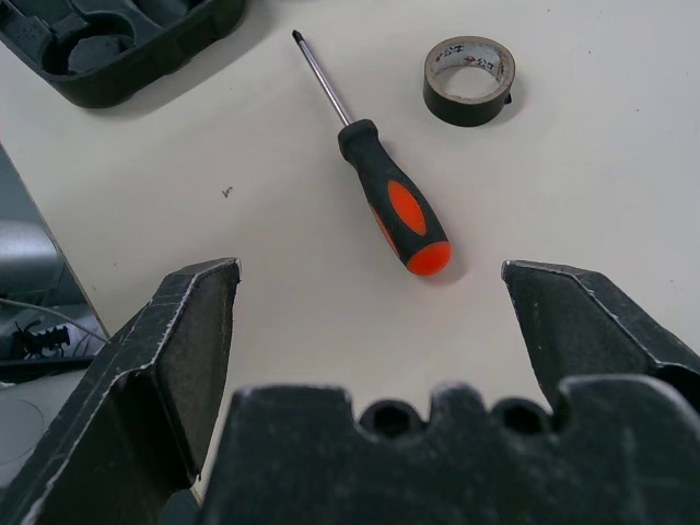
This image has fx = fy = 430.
The camera's distance to the point at x=322, y=112 comes out to 10.3 inches.
In the depth comparison of the point at x=631, y=392 and the point at x=203, y=230, the closer one is the point at x=631, y=392.
Relative to the camera, the point at x=457, y=203 sits at a depth of 8.9 inches.
The point at x=247, y=31 has a depth from the camera of 11.6 inches.
From the viewpoint of this photo, the point at x=419, y=128 is 9.8 inches away.
The depth at the point at x=343, y=164 is 9.6 inches.
